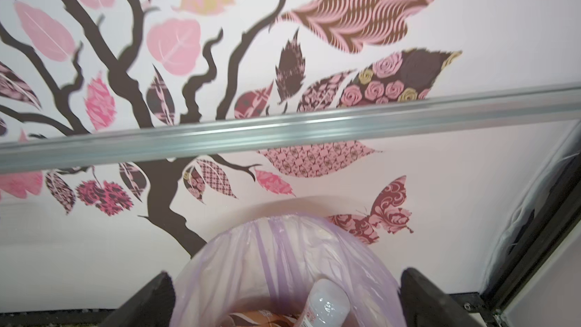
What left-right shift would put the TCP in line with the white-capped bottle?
5.2 centimetres right
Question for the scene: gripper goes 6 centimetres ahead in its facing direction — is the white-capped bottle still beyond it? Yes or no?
yes
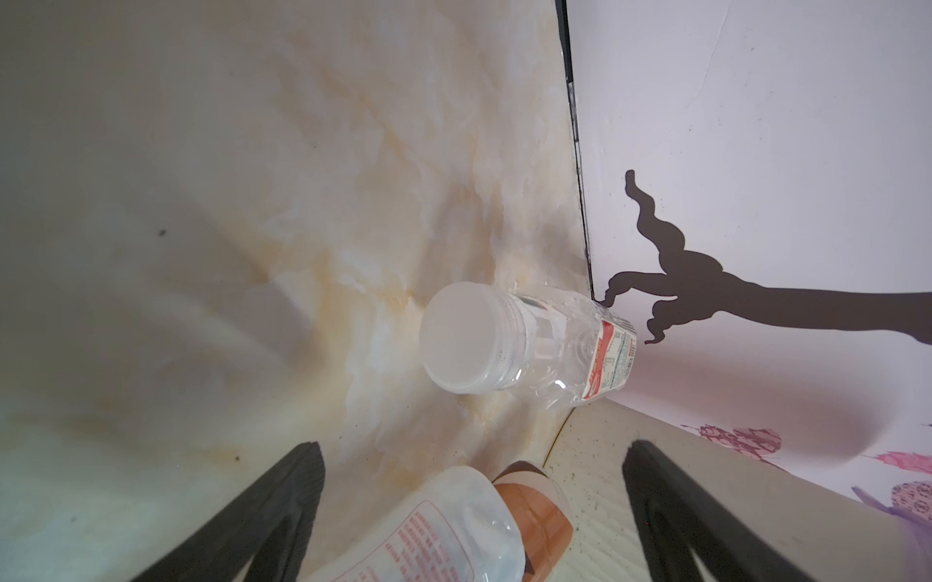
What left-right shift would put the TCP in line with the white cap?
0.2 centimetres right
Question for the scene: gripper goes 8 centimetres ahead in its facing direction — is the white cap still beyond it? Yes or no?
no
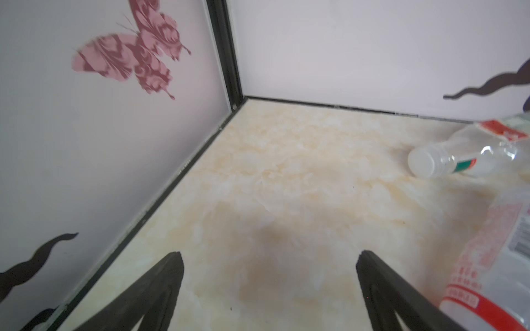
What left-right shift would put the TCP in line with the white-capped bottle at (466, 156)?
25.4 centimetres right
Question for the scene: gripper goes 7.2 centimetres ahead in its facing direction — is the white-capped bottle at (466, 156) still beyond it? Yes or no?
yes
